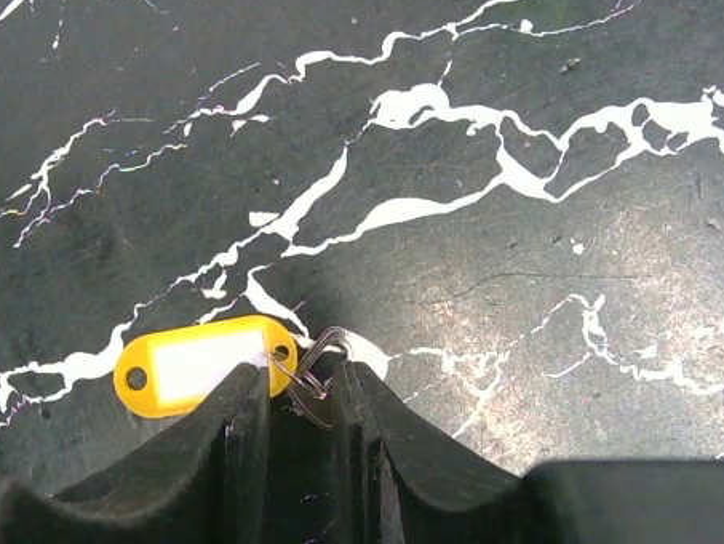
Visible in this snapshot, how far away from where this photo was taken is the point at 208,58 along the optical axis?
0.561ft

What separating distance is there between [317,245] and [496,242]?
4.7 centimetres

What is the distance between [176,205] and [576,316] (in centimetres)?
10.9

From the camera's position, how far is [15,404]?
16.0cm

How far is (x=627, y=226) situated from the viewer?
0.169 m

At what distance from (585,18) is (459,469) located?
0.458 feet

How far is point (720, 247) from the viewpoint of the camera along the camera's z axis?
16.9cm

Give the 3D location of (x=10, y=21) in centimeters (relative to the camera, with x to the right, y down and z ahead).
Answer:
(-9.9, -7.0, 17.1)

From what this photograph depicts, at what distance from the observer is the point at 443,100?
6.75 inches

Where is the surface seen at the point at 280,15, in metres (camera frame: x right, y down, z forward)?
(-0.023, -0.070, 0.173)

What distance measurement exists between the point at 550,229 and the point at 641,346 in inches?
1.49

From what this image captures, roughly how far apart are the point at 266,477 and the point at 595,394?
0.087 metres

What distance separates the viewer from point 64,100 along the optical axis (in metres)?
0.169

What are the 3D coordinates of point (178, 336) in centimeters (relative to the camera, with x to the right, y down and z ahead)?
(-4.8, 1.7, 16.1)

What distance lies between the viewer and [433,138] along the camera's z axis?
170mm

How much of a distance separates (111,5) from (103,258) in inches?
2.79

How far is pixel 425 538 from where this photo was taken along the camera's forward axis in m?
0.061

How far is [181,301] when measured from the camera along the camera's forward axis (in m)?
0.164
